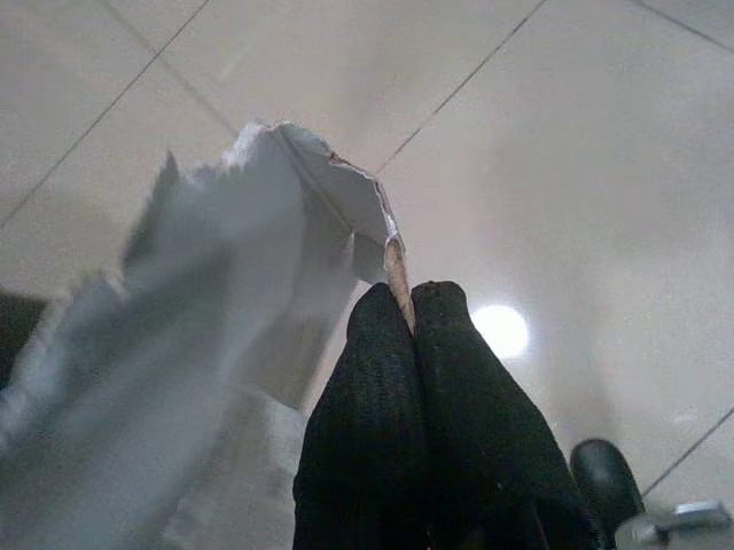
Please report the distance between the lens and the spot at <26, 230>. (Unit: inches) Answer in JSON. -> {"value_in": 34.8}
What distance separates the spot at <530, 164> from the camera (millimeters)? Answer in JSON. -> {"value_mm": 629}
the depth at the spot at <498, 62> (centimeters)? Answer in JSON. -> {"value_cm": 67.1}
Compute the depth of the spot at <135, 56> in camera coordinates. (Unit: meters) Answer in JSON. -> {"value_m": 0.893}
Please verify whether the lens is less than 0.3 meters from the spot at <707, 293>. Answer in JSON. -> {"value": false}
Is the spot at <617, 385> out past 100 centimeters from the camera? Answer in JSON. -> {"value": false}
